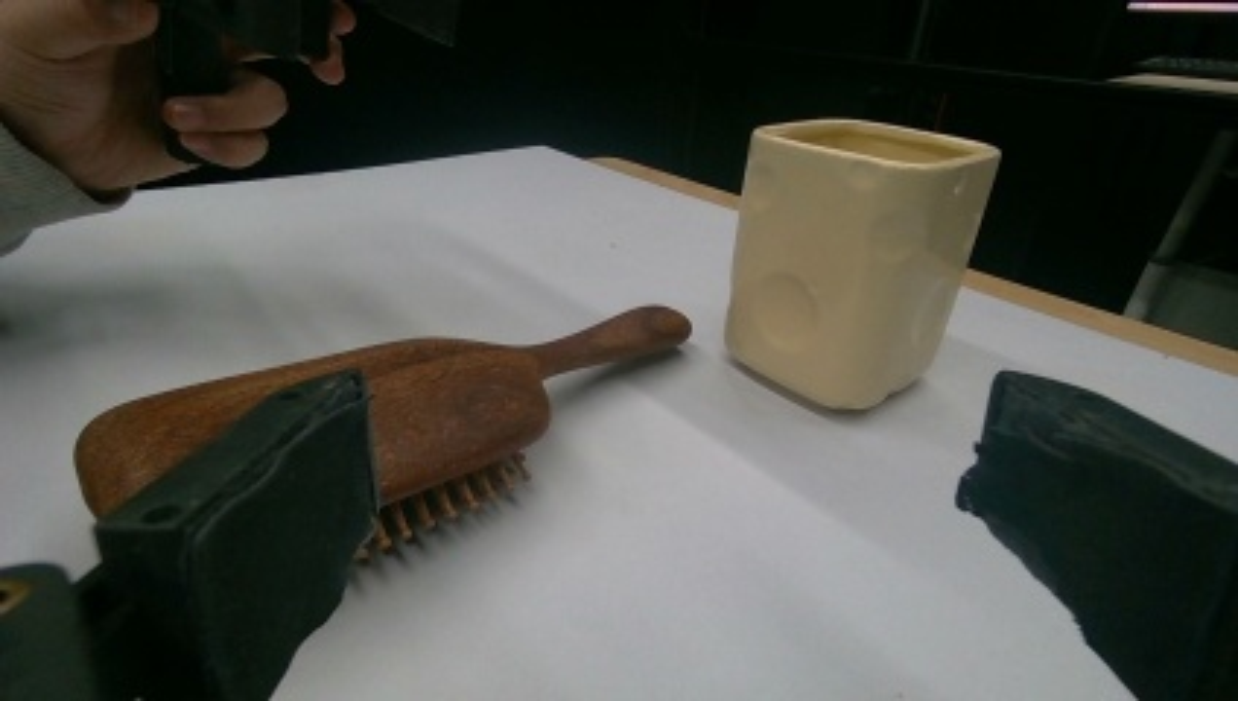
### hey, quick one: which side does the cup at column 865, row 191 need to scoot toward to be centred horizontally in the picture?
Left

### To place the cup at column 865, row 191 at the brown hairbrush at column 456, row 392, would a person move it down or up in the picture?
Down

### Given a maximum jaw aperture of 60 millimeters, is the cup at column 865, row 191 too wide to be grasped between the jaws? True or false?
True

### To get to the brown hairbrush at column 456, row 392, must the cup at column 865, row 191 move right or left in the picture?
Left

